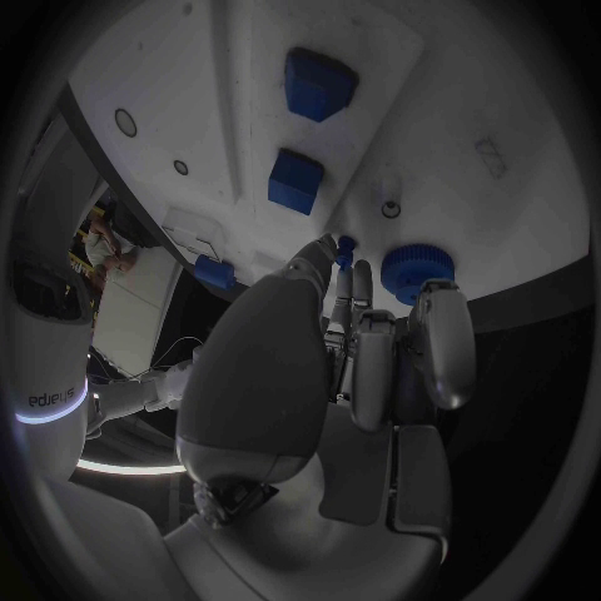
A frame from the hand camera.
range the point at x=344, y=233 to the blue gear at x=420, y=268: 6.0 cm
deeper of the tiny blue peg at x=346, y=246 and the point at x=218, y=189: the tiny blue peg at x=346, y=246
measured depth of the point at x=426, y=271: 10.3 cm
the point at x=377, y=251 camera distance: 12.7 cm
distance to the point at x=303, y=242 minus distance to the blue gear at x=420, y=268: 3.9 cm
